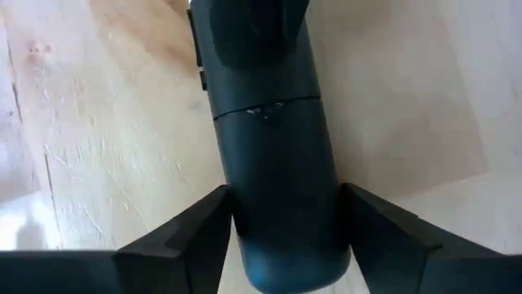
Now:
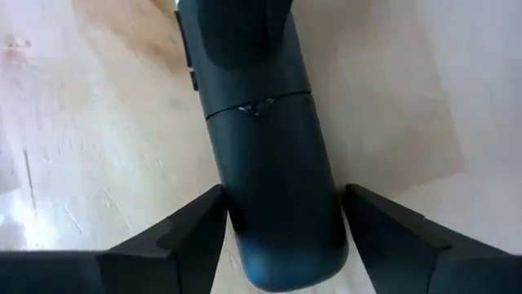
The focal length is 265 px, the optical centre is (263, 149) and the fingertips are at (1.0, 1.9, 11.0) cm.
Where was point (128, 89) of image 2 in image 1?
[145, 91]
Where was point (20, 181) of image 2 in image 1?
[41, 184]
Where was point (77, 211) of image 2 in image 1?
[97, 214]
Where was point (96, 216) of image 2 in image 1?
[115, 218]
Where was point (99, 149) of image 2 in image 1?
[118, 151]
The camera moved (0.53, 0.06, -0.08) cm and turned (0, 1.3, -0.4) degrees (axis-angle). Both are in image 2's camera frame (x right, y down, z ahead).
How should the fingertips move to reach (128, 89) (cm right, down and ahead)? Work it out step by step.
Same point in image 1: (145, 91)
Lens distortion: small
Without the rotation = (145, 91) rotated by (0, -1.3, 0.4) degrees = (138, 90)
Shift in x = 138 - 128 = 10 px
Pixels from centre = 138 - 263 = -125 px
Depth = (focal length * move right - pixels from centre * move ahead) / shift = (265 * 0.53 - (-125) * (-0.08)) / 10 = (140.45 - 10) / 10 = 130.45 / 10 = 13.0 cm
Right of the camera = (x - centre x) * depth / focal length = (128 - 263) * 13.0 / 265 = -6.6 cm
Down from the camera = (y - centre y) * depth / focal length = (89 - 149) * 13.0 / 265 = -2.9 cm
Offset = (right, down, depth) - fingertips = (-6.6, -2.9, 13.0) - (1.0, 1.9, 11.0) = (-7.6, -4.8, 2.0) cm
Between the fingers? no
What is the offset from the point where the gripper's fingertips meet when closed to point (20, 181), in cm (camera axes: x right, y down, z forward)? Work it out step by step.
Same point in image 1: (41, 184)
Lens distortion: small
Without the rotation = (41, 184) rotated by (0, -1.3, 0.4) degrees = (30, 183)
Shift in x = 30 - 20 = 10 px
Pixels from centre = 30 - 263 = -233 px
Depth = (focal length * move right - pixels from centre * move ahead) / shift = (265 * 0.53 - (-233) * (-0.08)) / 10 = (140.45 - 18.64) / 10 = 121.81 / 10 = 12.2 cm
Right of the camera = (x - centre x) * depth / focal length = (20 - 263) * 12.2 / 265 = -11.2 cm
Down from the camera = (y - centre y) * depth / focal length = (181 - 149) * 12.2 / 265 = 1.5 cm
Offset = (right, down, depth) - fingertips = (-11.2, 1.5, 12.2) - (1.0, 1.9, 11.0) = (-12.2, -0.4, 1.2) cm
Between the fingers? no
